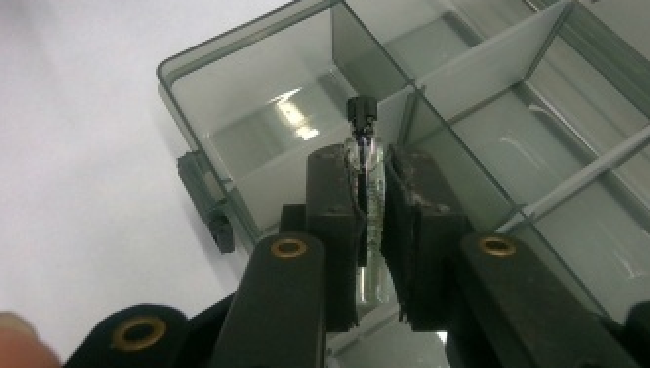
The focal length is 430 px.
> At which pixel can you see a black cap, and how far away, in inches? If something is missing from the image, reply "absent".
column 362, row 109, 4 inches
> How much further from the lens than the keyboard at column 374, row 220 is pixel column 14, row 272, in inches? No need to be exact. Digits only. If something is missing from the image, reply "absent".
absent
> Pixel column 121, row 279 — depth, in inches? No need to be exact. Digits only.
6
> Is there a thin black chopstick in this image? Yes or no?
No.
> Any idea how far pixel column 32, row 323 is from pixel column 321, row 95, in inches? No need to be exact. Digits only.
5
